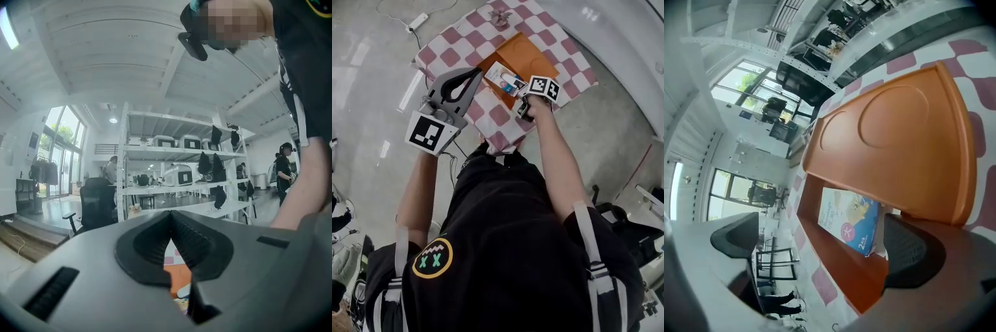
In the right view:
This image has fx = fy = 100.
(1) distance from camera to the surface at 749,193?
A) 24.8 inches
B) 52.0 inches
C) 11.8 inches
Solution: B) 52.0 inches
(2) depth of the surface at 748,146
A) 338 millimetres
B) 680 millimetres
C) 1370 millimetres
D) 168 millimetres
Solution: C) 1370 millimetres
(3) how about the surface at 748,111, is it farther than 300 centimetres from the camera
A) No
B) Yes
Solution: A) No
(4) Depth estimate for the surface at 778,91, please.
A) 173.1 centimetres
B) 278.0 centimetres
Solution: A) 173.1 centimetres
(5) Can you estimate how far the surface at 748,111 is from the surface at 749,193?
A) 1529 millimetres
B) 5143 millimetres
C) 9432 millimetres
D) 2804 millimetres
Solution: A) 1529 millimetres
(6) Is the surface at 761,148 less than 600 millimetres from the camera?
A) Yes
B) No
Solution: B) No
